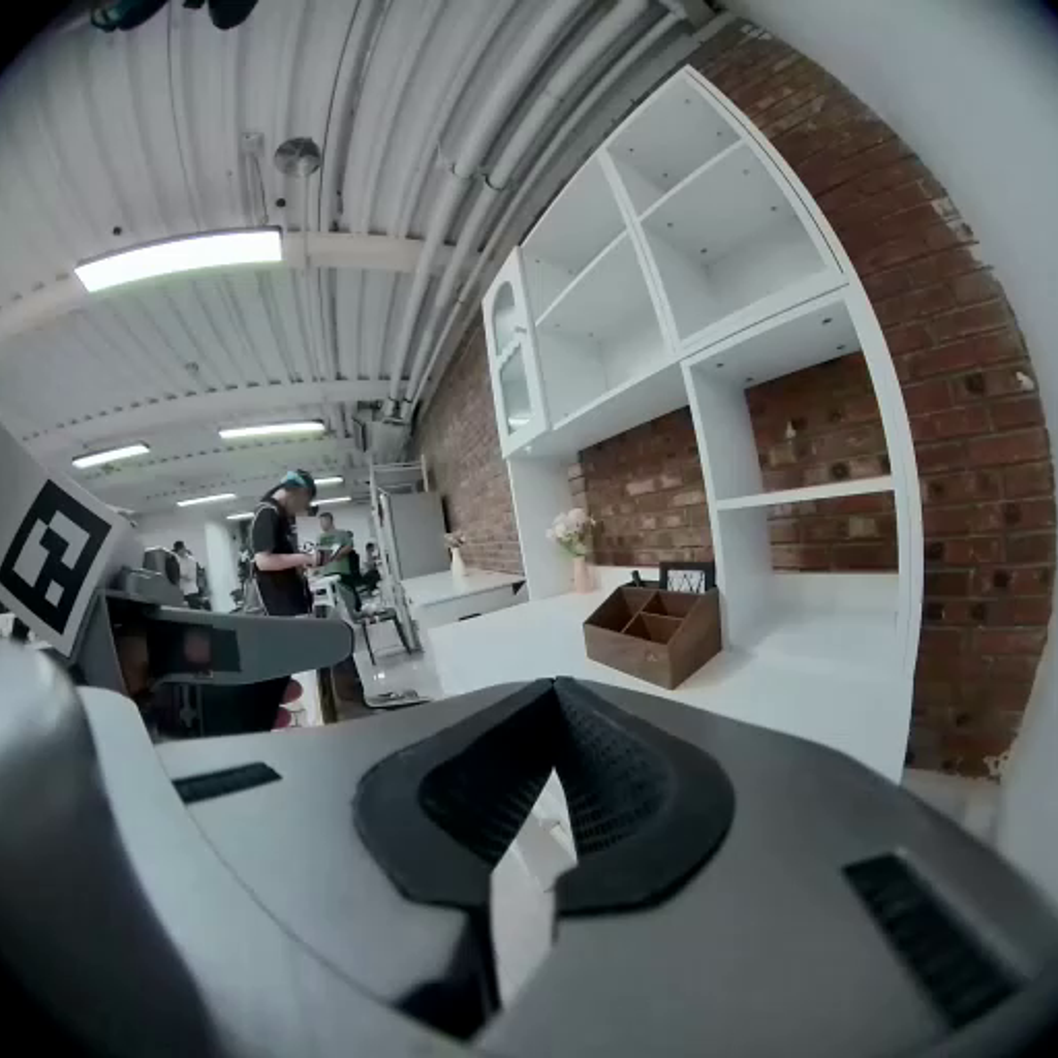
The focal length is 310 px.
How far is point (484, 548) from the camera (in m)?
2.304
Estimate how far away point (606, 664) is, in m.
0.524
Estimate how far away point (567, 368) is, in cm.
86.9
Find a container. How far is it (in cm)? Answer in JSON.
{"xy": [658, 631], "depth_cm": 48.7}
